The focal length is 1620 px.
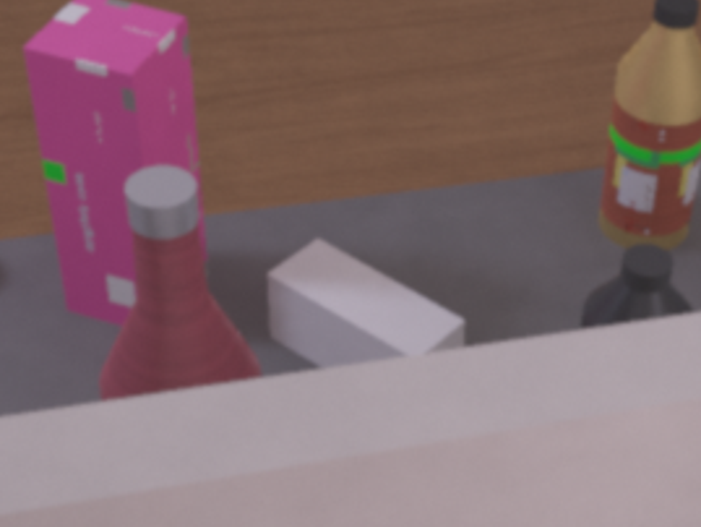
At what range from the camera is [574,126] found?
8.989ft

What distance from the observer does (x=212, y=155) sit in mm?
2666

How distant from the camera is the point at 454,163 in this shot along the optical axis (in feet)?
8.718

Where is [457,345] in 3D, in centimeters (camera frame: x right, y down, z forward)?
(6.8, 5.2, 103.5)

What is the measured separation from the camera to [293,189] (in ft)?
8.530

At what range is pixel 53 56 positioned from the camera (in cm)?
98.0

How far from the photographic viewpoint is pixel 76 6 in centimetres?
101.9

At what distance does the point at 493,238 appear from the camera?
1.178 m

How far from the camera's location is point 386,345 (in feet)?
3.324

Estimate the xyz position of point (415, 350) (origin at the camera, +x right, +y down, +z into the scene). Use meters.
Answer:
(0.040, 0.054, 1.006)

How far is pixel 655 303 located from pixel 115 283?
1.172 ft

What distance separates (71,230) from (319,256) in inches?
6.11

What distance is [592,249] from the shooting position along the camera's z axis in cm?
116.9

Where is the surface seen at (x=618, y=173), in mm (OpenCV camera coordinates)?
(189, -65, 1138)
